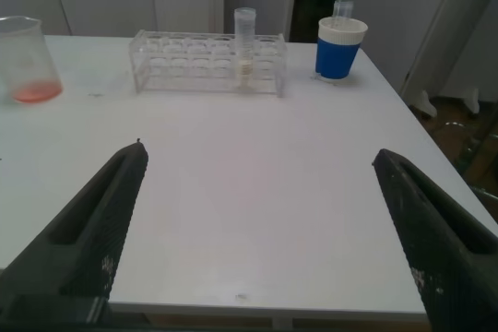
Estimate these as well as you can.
Prompt: The test tube at (243, 52) is how far from the camera? In centimeters, please. Roughly is fine.
Response: Somewhere near 45 cm.

Prompt: Next, the distance between the paper cup at (341, 38) and the test tube at (243, 52). In centimeters, please. Roughly is fine.
Response: approx 16 cm

Prompt: How wide does the paper cup measure? In centimeters, please. Roughly is fine.
Response: Around 7 cm across.

Prompt: What is the longest dimension of the paper cup? In centimeters, please. Roughly is fine.
Response: It's about 10 cm long.

Prompt: What's the depth of the paper cup in this frame? In centimeters, please. Roughly is fine.
Response: It's roughly 47 cm from the lens.

